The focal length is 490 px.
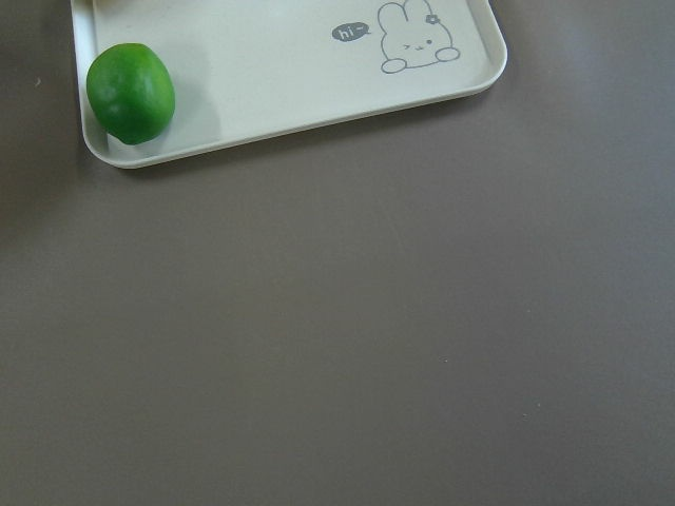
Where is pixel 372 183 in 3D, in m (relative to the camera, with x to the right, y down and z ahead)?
(0.024, -0.050, 0.341)

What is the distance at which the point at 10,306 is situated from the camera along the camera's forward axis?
0.324m

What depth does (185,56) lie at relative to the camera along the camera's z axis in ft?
1.219

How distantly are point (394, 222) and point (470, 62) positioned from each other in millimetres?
139

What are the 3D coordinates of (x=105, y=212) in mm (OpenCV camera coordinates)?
(-161, -30, 340)

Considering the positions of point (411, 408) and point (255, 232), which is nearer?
point (411, 408)

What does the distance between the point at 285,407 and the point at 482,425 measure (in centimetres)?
12.0

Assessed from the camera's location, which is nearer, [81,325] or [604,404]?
[604,404]

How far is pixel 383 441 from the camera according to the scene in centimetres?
29.4

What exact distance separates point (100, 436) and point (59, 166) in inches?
7.51

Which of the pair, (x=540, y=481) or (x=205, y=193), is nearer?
(x=540, y=481)

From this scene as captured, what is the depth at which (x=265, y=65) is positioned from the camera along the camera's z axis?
0.367 m

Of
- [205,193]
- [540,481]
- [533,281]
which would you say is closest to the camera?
[540,481]

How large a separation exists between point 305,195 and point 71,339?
0.588 feet

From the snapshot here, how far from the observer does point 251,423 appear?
0.299m

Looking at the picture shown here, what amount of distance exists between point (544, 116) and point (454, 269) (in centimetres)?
13.4

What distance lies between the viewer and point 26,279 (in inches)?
12.92

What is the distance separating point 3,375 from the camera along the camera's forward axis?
12.24 inches

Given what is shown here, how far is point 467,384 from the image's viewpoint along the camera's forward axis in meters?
0.302

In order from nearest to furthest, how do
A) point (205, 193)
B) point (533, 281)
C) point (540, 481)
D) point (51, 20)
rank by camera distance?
point (540, 481) → point (533, 281) → point (205, 193) → point (51, 20)

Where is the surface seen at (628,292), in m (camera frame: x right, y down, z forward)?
(0.187, 0.024, 0.315)

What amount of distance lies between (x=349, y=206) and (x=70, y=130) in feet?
0.701

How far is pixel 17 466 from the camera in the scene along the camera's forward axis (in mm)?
296
